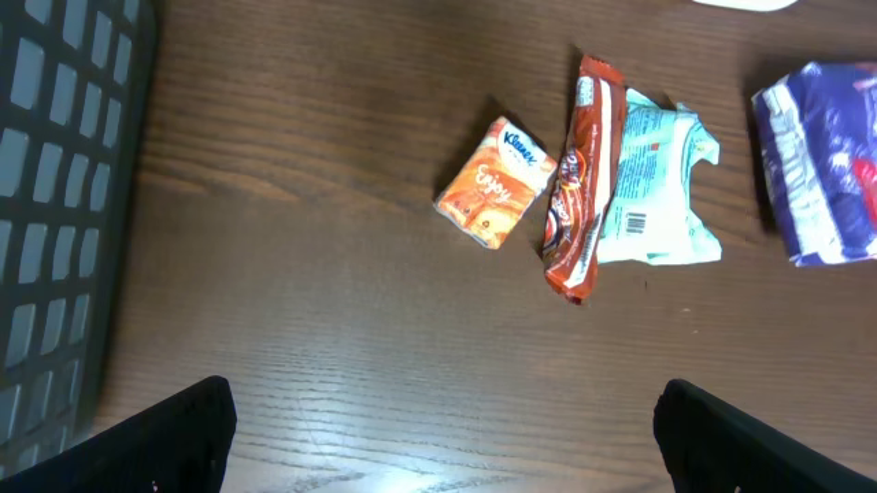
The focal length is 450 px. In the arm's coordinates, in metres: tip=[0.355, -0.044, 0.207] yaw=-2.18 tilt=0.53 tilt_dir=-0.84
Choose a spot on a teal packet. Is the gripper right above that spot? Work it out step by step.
Teal packet: pixel (655, 233)
Spot straight below the gripper: (398, 314)
Gap right in the image ≈ 0.167 m
Gap up in the image ≈ 0.057 m
Image right, in the arm's axes = (cos(yaw), sin(yaw)) = (cos(-2.18), sin(-2.18)) = (-0.572, -0.820)
Image up, in the arm's axes = (-sin(yaw), cos(yaw)) = (0.820, -0.572)
Move = gap right · image right + gap up · image up = 0.167 · (-0.572, -0.820) + 0.057 · (0.820, -0.572) = (-0.049, -0.170) m
New position = tip + move = (0.355, -0.044) + (-0.049, -0.170) = (0.306, -0.214) m
Distance to move = √((-0.049)² + (-0.170)²) = 0.177 m
Lined up (within 0.02 m)? 0.177 ≥ 0.02, so no
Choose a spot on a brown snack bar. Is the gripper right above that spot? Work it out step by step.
Brown snack bar: pixel (589, 163)
Spot straight below the gripper: (398, 314)
Gap right in the image ≈ 0.125 m
Gap up in the image ≈ 0.103 m
Image right, in the arm's axes = (cos(yaw), sin(yaw)) = (cos(-2.18), sin(-2.18)) = (-0.572, -0.820)
Image up, in the arm's axes = (-sin(yaw), cos(yaw)) = (0.820, -0.572)
Move = gap right · image right + gap up · image up = 0.125 · (-0.572, -0.820) + 0.103 · (0.820, -0.572) = (0.013, -0.161) m
New position = tip + move = (0.355, -0.044) + (0.013, -0.161) = (0.368, -0.205) m
Distance to move = √(0.013² + (-0.161)²) = 0.162 m
Lined up (within 0.02 m)? 0.162 ≥ 0.02, so no
